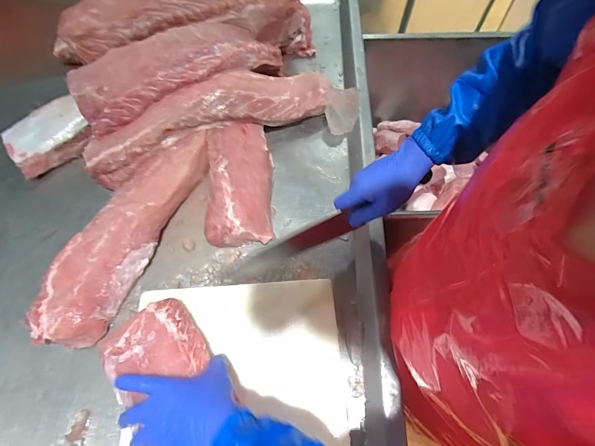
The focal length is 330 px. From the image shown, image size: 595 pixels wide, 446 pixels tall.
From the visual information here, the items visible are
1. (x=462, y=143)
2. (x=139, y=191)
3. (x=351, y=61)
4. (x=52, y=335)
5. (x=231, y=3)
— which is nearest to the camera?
(x=462, y=143)

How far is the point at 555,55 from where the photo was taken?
0.32 m

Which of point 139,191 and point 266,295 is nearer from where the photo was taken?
point 266,295

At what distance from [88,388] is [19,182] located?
0.41m

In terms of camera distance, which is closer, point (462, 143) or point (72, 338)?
point (462, 143)

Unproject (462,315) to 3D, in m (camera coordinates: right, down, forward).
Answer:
(0.131, 0.073, 0.265)

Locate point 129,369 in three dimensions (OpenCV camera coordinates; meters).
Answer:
(-0.217, 0.190, 0.431)

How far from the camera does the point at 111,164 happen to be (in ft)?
1.98

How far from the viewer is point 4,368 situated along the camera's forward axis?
495 millimetres

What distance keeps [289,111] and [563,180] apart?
1.798ft

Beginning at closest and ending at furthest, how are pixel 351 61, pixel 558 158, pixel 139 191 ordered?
1. pixel 558 158
2. pixel 139 191
3. pixel 351 61

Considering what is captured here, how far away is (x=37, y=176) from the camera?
62.8 cm

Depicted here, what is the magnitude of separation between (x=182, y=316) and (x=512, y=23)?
6.231ft

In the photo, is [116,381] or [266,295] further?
[266,295]

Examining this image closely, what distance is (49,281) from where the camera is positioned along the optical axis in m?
0.51

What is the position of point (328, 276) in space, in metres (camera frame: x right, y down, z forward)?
(0.052, 0.090, 0.567)

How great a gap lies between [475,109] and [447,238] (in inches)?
7.99

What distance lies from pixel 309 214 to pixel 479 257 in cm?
38.7

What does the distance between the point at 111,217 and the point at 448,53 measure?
4.037ft

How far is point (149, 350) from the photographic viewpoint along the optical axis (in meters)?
0.44

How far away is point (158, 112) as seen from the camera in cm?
61.1

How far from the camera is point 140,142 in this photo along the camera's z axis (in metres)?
0.61

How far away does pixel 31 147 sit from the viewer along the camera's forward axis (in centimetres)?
61.3
